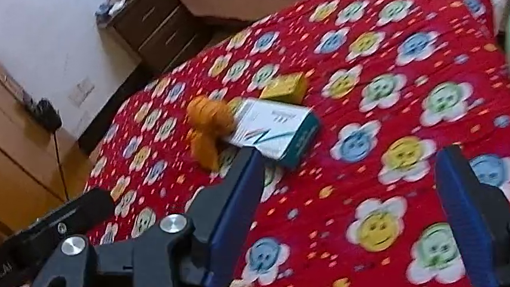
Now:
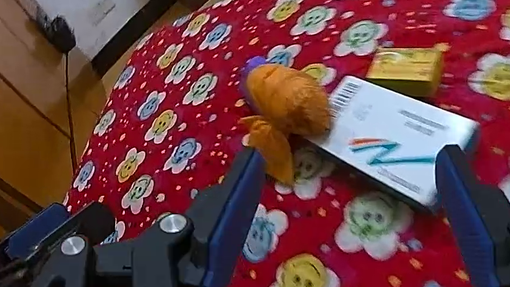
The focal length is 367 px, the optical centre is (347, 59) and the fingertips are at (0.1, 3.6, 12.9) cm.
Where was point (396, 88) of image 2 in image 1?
[276, 101]
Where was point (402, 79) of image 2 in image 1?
[278, 94]
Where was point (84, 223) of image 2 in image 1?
[84, 207]
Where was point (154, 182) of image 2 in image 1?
[137, 192]
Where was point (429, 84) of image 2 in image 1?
[294, 95]
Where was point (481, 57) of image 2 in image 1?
[331, 74]
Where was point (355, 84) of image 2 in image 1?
[251, 102]
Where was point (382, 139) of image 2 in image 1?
[261, 129]
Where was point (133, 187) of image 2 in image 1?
[122, 200]
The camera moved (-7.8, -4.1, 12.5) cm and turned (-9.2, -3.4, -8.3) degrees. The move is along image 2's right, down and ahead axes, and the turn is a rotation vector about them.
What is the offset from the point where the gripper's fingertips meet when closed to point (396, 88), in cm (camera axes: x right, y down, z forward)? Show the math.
Match in image 1: (276, 101)
Lens distortion: small
With the camera's turn undone = (276, 101) rotated by (9.2, 3.4, 8.3) degrees = (298, 33)
Disparity in x = 298 − 396 = -98 px
Pixels from centre = 298 − 347 = -49 px
Depth = (focal length × move right − pixels from centre × move ahead) ÷ disparity = (367 × (-7.8) − (-49) × 12.5) ÷ (-98) = (-2862.6 − (-612.5)) ÷ (-98) = -2250.1 ÷ (-98) = 23.0 cm
Right of the camera = (x − centre x) × depth ÷ focal length = (396 − 347) × 23.0 ÷ 367 = 3.1 cm
Down from the camera = (y − centre y) × depth ÷ focal length = (88 − 59) × 23.0 ÷ 367 = 1.8 cm
Offset = (right, down, depth) − fingertips = (3.1, 1.8, 23.0) − (0.1, 3.6, 12.9) = (3.0, -1.8, 10.1) cm
Would the fingertips close on that exact spot? no
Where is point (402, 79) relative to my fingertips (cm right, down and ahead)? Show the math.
Match in image 1: (278, 94)
Lens distortion: small
With the camera's turn undone = (278, 94) rotated by (9.2, 3.4, 8.3) degrees = (300, 26)
Disparity in x = 300 − 402 = -102 px
Pixels from centre = 300 − 347 = -47 px
Depth = (focal length × move right − pixels from centre × move ahead) ÷ disparity = (367 × (-7.8) − (-47) × 12.5) ÷ (-102) = (-2862.6 − (-587.5)) ÷ (-102) = -2275.1 ÷ (-102) = 22.3 cm
Right of the camera = (x − centre x) × depth ÷ focal length = (402 − 347) × 22.3 ÷ 367 = 3.3 cm
Down from the camera = (y − centre y) × depth ÷ focal length = (79 − 59) × 22.3 ÷ 367 = 1.2 cm
Offset = (right, down, depth) − fingertips = (3.3, 1.2, 22.3) − (0.1, 3.6, 12.9) = (3.2, -2.4, 9.4) cm
Would the fingertips close on that exact spot? no
